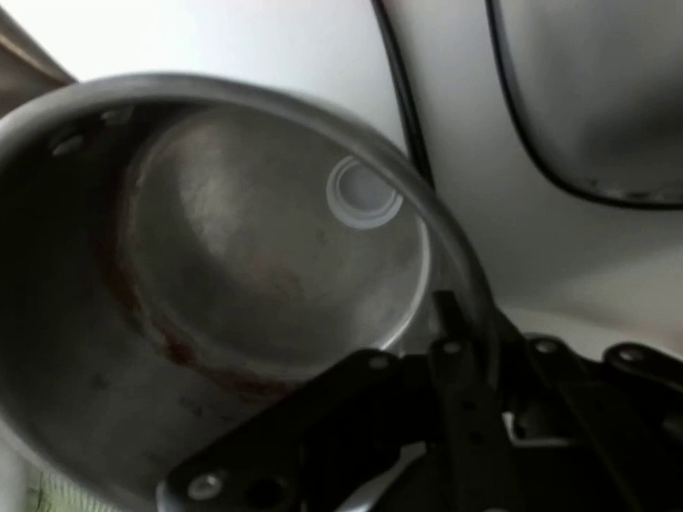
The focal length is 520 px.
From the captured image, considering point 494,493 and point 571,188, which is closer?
point 494,493

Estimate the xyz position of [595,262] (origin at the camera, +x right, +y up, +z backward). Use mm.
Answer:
(98, -3, -197)

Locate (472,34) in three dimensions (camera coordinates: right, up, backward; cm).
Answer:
(5.0, 8.5, -19.7)

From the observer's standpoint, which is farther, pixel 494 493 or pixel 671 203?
pixel 671 203

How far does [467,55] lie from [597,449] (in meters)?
0.160

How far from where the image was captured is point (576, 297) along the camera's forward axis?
0.662 feet

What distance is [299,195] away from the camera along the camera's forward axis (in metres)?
0.179

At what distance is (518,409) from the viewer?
112 millimetres

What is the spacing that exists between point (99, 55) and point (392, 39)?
15.1 cm

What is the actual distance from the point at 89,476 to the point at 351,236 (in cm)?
11.1

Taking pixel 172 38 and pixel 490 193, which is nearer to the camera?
pixel 490 193

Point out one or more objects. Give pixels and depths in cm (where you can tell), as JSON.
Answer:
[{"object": "small pale ring", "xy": [364, 192]}, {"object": "round silver pot", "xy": [232, 248], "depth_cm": 19.0}, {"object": "silver toaster", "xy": [666, 92], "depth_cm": 17.5}]

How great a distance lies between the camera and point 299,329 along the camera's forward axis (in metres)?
0.199

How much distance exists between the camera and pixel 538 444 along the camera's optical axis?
9.1 centimetres

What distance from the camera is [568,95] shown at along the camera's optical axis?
7.37 inches

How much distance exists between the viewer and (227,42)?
0.236 meters

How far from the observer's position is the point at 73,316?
0.570 feet
